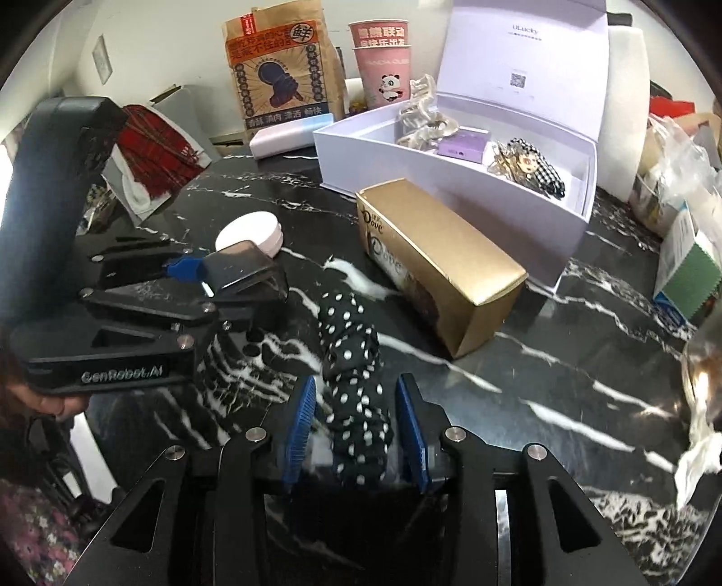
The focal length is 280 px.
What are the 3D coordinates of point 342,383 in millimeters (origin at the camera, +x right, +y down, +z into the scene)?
(-6, 31, 113)

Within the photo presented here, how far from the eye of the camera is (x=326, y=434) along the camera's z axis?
0.12 metres

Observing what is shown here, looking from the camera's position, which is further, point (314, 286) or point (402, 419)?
point (314, 286)

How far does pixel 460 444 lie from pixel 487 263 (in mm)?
77

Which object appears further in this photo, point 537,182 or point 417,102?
point 417,102

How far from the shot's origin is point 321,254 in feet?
0.64

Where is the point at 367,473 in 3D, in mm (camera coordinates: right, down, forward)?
(4, 62, 90)

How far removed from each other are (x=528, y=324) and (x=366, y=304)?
0.10 metres

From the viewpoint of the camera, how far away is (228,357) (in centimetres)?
15.4

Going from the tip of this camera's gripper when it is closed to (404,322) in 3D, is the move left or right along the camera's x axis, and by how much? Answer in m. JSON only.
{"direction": "right", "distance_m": 0.026}

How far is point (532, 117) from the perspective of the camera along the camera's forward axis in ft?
0.74

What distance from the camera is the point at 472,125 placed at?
29.1 centimetres

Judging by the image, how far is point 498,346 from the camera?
0.447 feet

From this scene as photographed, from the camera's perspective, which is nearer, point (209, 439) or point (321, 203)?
point (209, 439)

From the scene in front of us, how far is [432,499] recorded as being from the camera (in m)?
0.10

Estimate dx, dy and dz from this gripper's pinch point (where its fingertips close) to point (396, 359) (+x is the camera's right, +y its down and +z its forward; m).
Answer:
(0.020, -0.010, 0.012)

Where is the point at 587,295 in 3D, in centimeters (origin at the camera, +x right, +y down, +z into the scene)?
(16.2, -0.9, 14.5)

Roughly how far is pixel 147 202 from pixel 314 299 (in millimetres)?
871

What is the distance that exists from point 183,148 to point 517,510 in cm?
110.8

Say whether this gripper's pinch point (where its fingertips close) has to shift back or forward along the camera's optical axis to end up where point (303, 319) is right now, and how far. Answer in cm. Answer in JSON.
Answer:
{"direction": "forward", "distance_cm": 3.5}

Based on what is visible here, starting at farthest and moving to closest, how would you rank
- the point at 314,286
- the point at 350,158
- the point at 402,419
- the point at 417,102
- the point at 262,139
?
the point at 262,139 > the point at 417,102 > the point at 350,158 > the point at 314,286 > the point at 402,419

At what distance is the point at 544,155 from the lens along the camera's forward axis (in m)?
0.25

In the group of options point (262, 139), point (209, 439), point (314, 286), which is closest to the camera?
point (209, 439)

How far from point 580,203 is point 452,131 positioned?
162 mm

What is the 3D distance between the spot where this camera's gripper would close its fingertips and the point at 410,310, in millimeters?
54

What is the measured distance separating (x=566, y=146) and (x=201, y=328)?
0.39 metres

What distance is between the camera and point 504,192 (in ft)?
0.44
